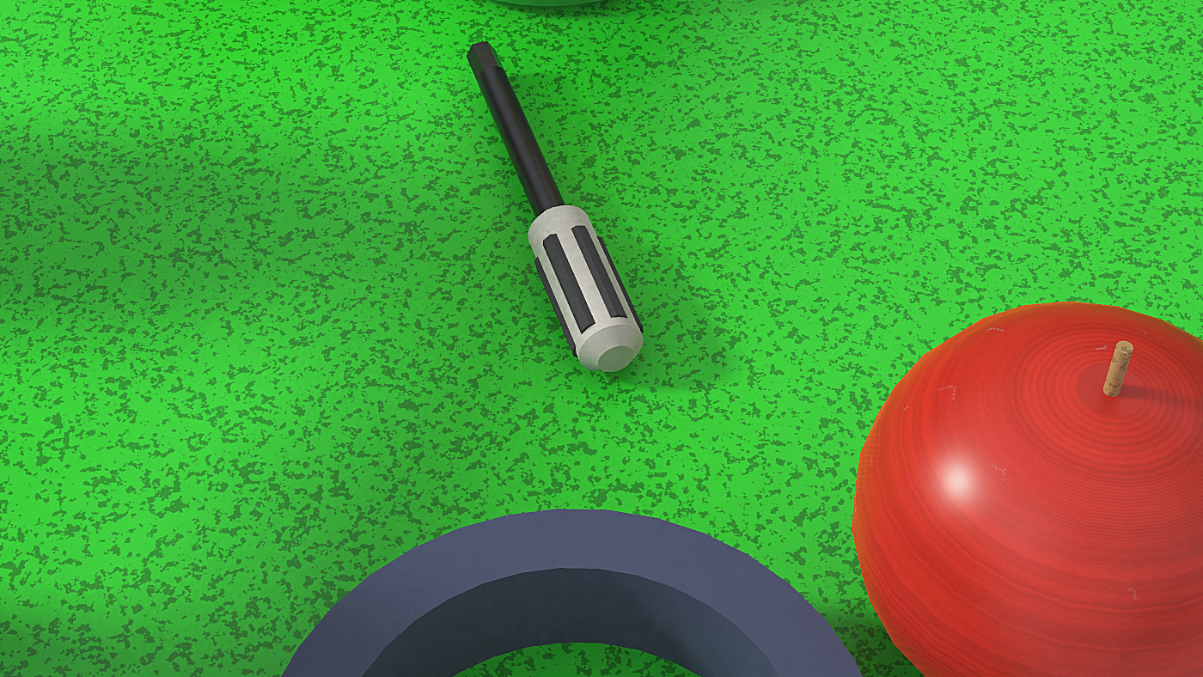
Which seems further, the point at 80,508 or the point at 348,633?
the point at 80,508

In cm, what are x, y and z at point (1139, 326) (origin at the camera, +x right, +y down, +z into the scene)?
(8.6, -0.2, 29.1)

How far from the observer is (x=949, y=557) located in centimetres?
27.8

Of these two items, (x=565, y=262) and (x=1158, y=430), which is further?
(x=565, y=262)

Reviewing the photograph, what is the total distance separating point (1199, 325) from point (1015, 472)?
12.0 centimetres

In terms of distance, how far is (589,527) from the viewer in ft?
1.033

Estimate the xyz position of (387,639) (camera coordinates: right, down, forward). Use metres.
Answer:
(-0.035, 0.050, 0.301)

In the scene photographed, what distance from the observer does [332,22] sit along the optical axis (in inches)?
17.42

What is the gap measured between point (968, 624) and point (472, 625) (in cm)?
8.7

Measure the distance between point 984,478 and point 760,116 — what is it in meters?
0.161

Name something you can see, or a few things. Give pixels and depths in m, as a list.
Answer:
- screwdriver [562, 237]: 0.375 m

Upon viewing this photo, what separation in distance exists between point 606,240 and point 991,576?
0.472 feet

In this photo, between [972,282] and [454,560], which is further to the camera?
[972,282]

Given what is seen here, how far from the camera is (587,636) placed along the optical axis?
12.83 inches

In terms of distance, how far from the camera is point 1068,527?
0.883ft

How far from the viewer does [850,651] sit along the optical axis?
1.068 feet

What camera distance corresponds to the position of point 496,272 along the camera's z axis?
15.25 inches

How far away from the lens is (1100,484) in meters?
0.270
